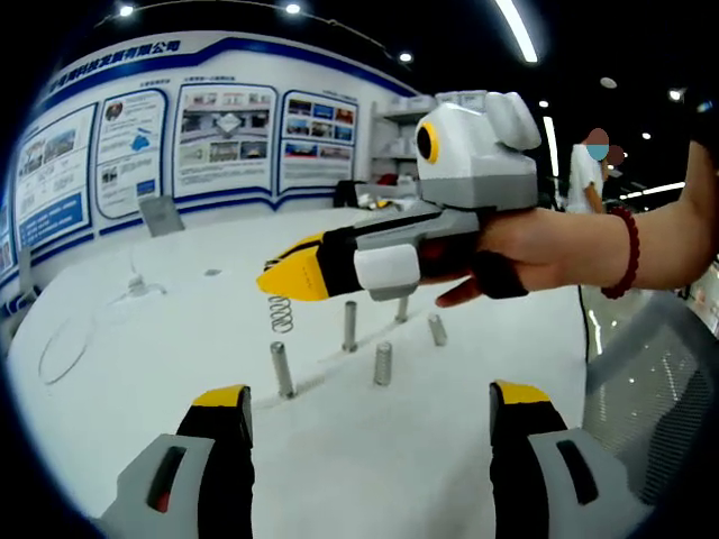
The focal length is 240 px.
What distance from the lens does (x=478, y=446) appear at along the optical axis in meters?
0.14

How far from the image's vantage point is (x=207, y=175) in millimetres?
1572

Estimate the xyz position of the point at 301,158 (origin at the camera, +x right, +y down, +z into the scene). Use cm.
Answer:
(-65.7, -118.6, 215.5)

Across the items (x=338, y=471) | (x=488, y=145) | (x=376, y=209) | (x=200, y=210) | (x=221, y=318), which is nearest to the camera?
(x=488, y=145)

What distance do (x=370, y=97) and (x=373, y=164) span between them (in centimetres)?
92.4

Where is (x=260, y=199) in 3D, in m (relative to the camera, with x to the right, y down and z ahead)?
(-1.010, -0.725, 2.028)

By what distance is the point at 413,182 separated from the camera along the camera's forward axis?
2.42 metres

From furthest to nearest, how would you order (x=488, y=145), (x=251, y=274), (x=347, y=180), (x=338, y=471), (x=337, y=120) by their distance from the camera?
(x=347, y=180) > (x=337, y=120) > (x=251, y=274) > (x=338, y=471) > (x=488, y=145)

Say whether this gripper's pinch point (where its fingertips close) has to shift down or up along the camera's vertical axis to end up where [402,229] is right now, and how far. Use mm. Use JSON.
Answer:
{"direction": "up", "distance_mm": 83}

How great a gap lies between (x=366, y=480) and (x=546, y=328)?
0.34 m

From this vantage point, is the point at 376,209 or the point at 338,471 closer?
the point at 338,471

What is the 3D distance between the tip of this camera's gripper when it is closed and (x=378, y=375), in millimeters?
104

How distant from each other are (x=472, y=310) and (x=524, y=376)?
0.15 m

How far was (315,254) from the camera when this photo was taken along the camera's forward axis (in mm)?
120

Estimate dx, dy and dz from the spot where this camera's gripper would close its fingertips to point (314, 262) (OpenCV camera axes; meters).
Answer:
(-0.030, -0.065, 0.004)

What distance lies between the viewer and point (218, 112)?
1.38 m

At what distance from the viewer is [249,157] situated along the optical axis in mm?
1786

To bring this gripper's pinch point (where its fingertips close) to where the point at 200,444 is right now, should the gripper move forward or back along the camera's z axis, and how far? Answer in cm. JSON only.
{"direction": "back", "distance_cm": 6.3}

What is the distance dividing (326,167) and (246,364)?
2.55 metres

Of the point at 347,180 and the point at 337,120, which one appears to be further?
the point at 347,180

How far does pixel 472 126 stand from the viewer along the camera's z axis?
0.10 metres

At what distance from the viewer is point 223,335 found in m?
0.25

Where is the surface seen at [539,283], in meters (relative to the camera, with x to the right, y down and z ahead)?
(0.115, 0.005, 0.127)

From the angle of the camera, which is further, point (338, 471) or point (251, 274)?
point (251, 274)

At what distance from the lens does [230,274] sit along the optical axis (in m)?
0.41

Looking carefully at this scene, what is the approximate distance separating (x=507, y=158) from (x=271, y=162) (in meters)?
2.32

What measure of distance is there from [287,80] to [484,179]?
8.362 ft
